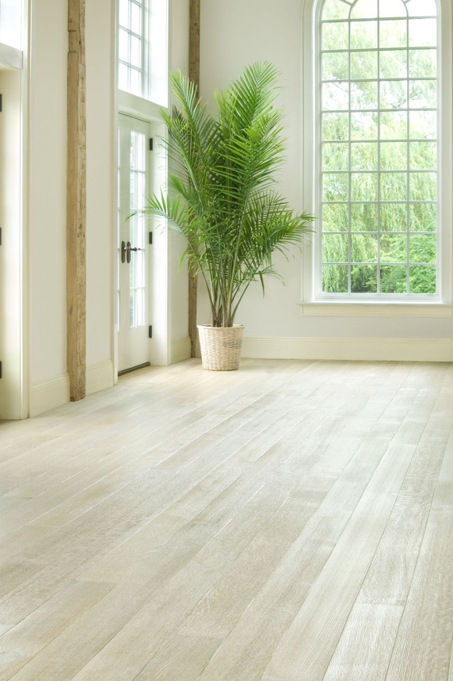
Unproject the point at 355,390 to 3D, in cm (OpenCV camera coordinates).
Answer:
(91, 35, 679)

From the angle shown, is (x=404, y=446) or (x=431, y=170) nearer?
(x=404, y=446)

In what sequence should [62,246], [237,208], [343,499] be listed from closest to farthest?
[343,499], [62,246], [237,208]

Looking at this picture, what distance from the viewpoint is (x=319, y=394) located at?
6.59m

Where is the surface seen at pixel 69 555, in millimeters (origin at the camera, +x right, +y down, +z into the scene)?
(-508, 693, 3083)

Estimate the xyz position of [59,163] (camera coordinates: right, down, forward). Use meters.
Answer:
(-1.04, -1.09, 5.91)

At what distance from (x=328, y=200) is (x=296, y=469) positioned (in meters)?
4.78

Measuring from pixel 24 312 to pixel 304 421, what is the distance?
67.9 inches

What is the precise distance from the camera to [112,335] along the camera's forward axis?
678cm

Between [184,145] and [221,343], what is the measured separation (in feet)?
5.34

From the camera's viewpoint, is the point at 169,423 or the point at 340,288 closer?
the point at 169,423

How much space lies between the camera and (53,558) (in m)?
3.05

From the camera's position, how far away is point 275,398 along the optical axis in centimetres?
640

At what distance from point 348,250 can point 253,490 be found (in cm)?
507

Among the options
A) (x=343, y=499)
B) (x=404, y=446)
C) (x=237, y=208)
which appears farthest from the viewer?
(x=237, y=208)

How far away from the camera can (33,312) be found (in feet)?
18.4

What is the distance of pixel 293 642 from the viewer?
2.42 meters

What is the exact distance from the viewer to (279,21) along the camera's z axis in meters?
8.58

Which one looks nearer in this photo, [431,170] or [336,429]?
[336,429]

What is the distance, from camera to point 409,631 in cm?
249

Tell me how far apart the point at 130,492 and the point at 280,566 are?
1050 mm

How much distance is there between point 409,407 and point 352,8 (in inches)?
165

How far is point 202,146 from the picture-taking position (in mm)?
7837
